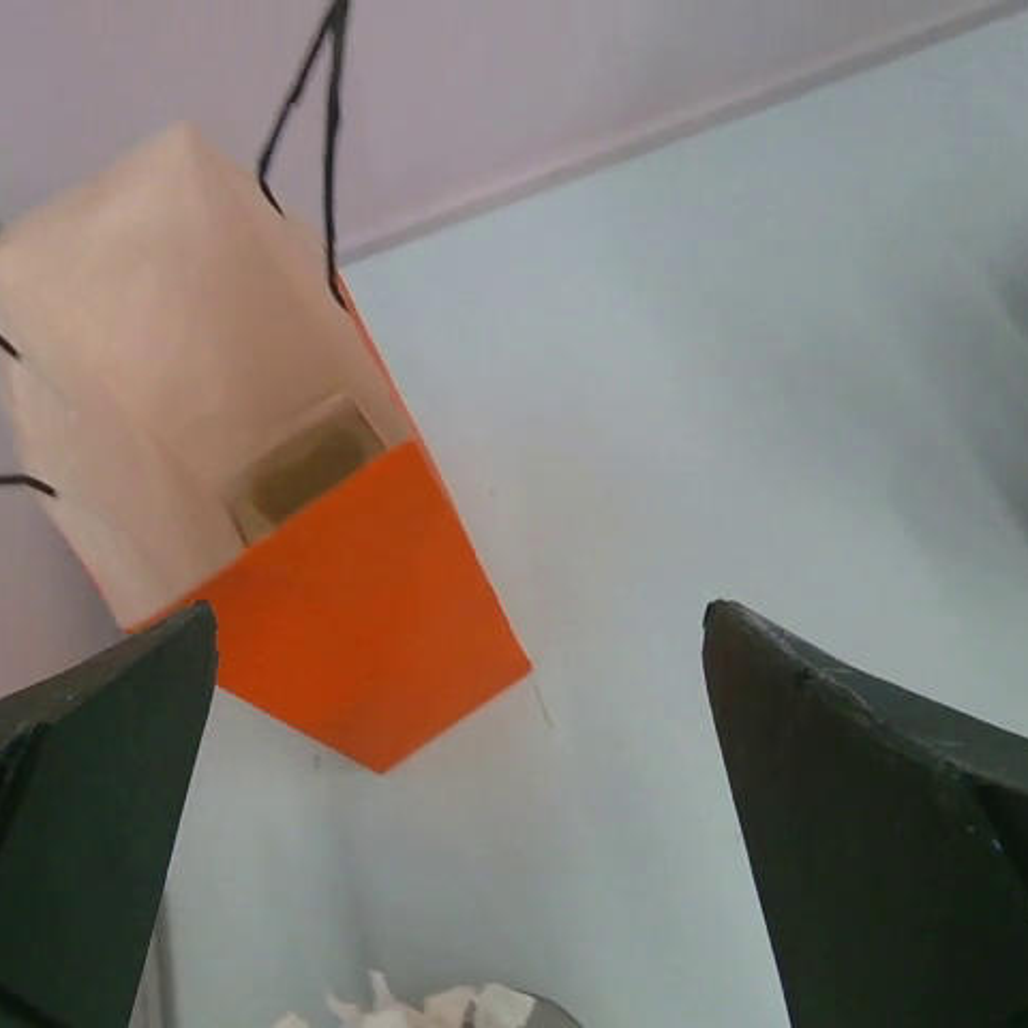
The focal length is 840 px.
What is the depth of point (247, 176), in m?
0.347
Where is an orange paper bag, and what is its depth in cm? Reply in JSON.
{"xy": [213, 422], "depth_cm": 50.4}
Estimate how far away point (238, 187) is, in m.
0.373
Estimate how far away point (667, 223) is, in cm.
61.3
